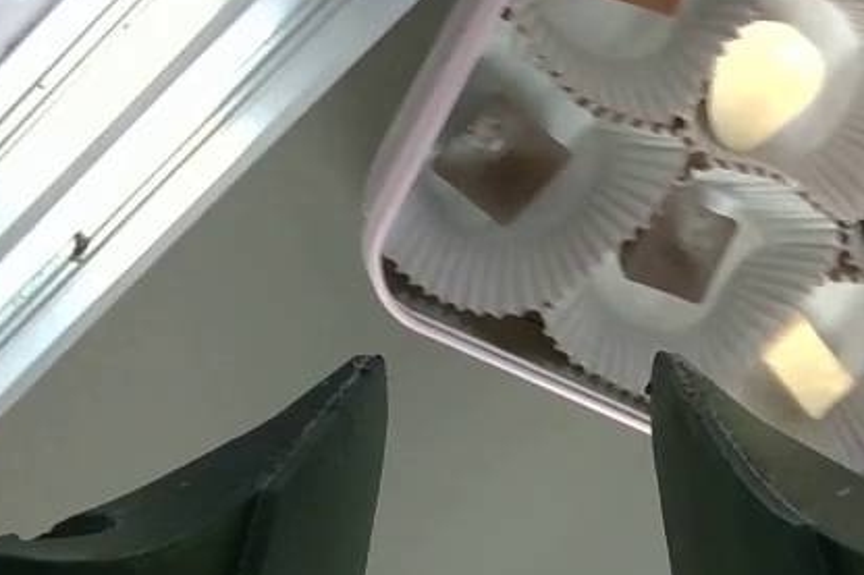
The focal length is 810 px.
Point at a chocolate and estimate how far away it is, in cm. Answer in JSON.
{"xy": [765, 84], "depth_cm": 21.6}
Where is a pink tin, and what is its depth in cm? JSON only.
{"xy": [381, 208], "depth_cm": 18.8}
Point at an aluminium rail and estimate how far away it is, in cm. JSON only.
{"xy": [109, 187], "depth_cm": 23.3}
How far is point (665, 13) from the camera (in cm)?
20.7
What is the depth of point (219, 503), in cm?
8.2
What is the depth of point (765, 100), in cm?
21.9
